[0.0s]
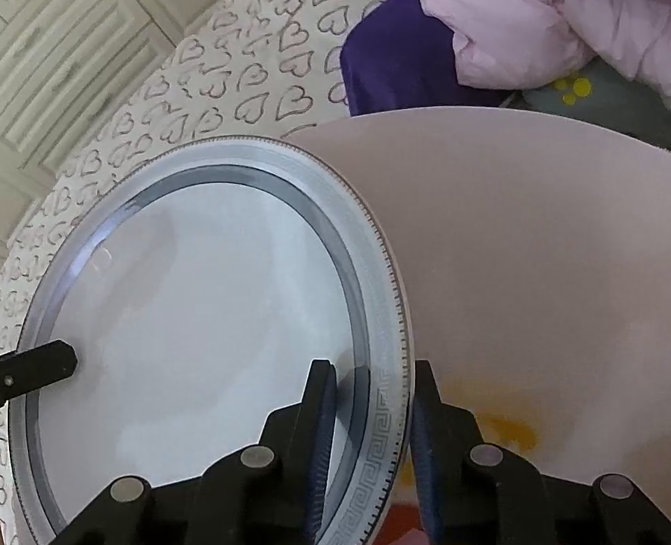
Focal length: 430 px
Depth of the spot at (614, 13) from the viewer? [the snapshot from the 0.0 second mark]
I'd say 28.9 cm.
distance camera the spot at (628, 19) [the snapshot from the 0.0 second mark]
Around 28.3 cm.
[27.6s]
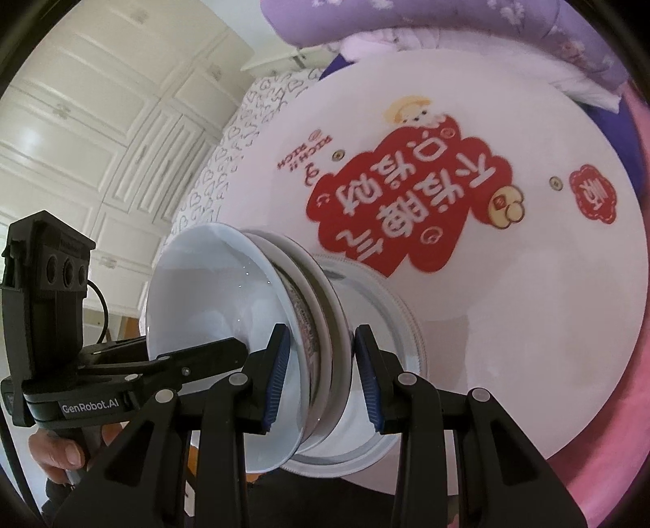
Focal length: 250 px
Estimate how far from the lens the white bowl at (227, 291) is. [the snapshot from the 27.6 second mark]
About 14.2 cm.
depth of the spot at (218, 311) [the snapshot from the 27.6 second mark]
Approximately 14.5 cm.
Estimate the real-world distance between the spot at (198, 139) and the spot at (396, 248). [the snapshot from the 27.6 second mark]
They're about 170.9 cm apart.
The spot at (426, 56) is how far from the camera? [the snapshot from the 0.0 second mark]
Maybe 42.8 cm.
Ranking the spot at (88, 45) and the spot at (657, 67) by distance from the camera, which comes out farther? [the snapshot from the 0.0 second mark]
The spot at (88, 45) is the more distant one.
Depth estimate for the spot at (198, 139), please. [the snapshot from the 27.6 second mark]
Estimated at 140.3 cm.
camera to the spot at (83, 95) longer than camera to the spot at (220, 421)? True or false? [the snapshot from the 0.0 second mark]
True
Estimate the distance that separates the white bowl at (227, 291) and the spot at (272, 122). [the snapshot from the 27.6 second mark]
Just about 34.2 cm.
